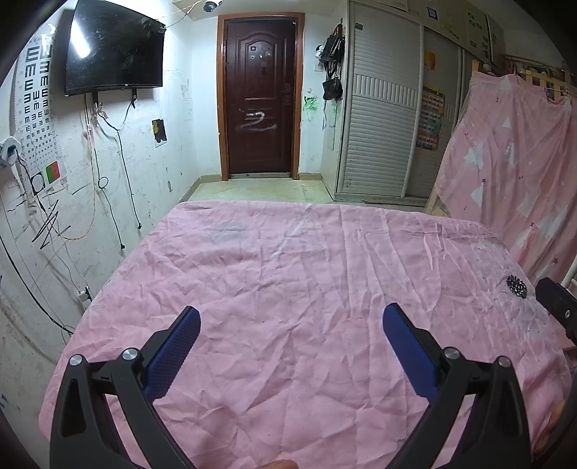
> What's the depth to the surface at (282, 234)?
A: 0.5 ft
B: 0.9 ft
B
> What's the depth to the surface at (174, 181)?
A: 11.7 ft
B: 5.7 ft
B
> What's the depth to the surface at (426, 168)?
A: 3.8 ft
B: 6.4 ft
B
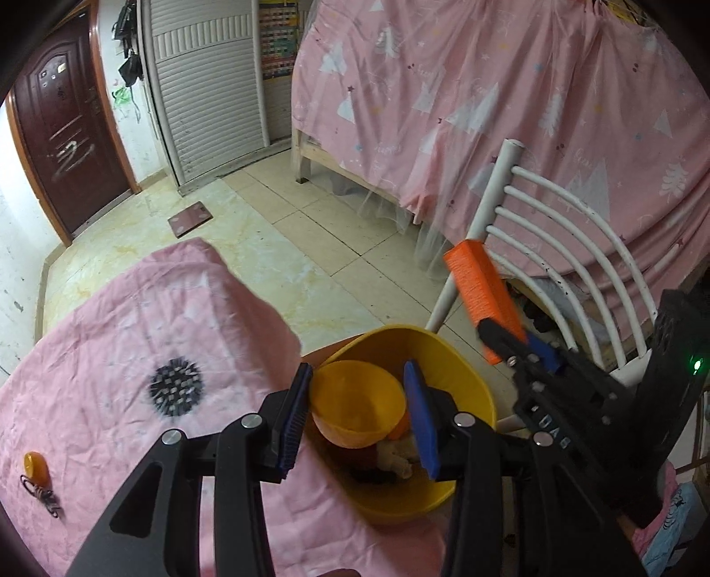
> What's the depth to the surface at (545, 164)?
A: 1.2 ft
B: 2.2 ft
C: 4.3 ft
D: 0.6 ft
B
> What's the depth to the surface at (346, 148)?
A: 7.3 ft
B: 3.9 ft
B
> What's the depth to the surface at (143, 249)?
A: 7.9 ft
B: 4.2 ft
B
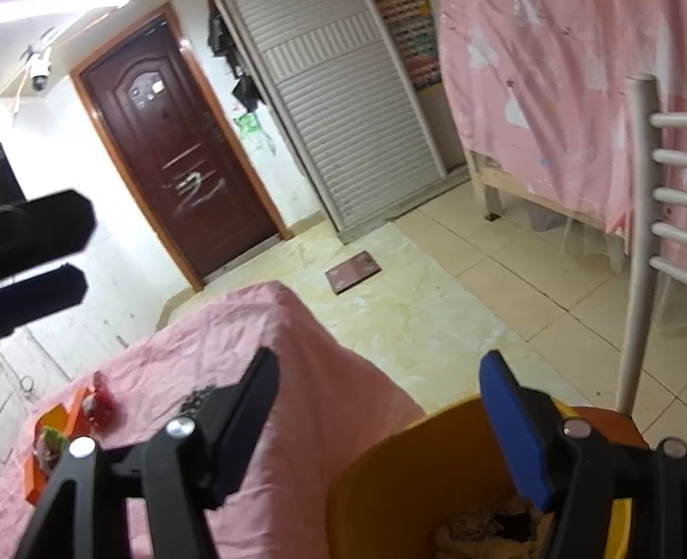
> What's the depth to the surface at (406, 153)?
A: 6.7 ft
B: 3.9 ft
A
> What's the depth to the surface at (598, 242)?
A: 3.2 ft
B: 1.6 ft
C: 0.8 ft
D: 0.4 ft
A
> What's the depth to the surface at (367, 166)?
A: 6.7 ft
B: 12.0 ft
A
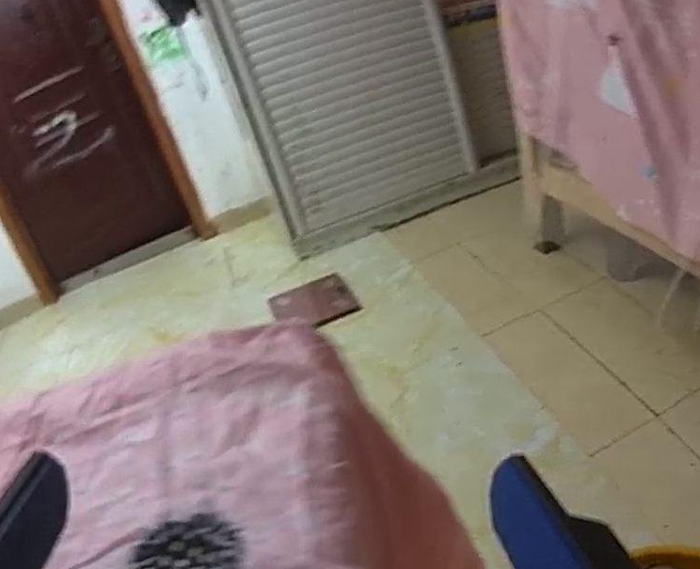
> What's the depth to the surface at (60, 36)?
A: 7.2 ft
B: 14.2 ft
A
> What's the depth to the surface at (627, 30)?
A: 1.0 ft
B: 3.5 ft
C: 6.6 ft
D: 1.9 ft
B
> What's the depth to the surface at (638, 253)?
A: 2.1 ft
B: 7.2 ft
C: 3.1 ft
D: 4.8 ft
D
